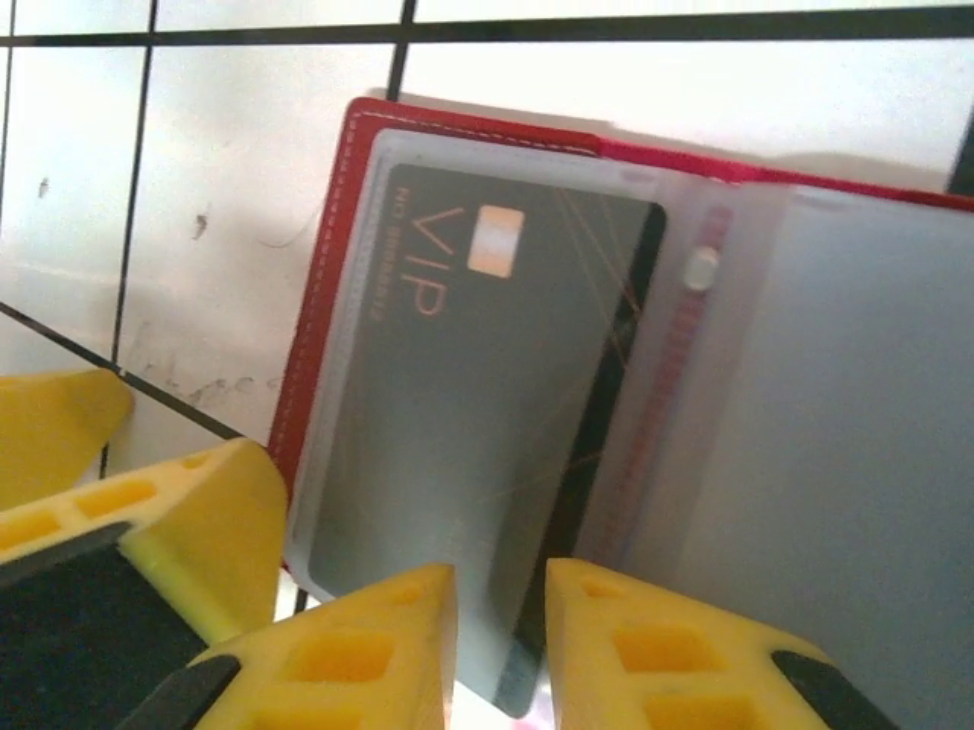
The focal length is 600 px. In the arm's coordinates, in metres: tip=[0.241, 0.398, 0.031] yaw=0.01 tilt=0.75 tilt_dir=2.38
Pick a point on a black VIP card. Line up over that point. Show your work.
Black VIP card: at (474, 412)
Where the gripper would land: (524, 580)
Gap right in the picture ≈ -0.009 m
Gap up in the picture ≈ 0.027 m
Picture right, in the arm's axes = (cos(yaw), sin(yaw)) = (cos(0.01), sin(0.01)) = (1.000, 0.010)
Picture up, in the arm's axes = (-sin(yaw), cos(yaw)) = (-0.010, 1.000)
Move = gap right × picture right + gap up × picture up = -0.009 × (1.000, 0.010) + 0.027 × (-0.010, 1.000) = (-0.009, 0.027) m
Target = tip + move = (0.241, 0.398) + (-0.009, 0.027) = (0.232, 0.425) m
Distance to move = √((-0.009)² + 0.027²) = 0.028 m
Already lined up (within 0.02 m)? 0.028 ≥ 0.02, so no
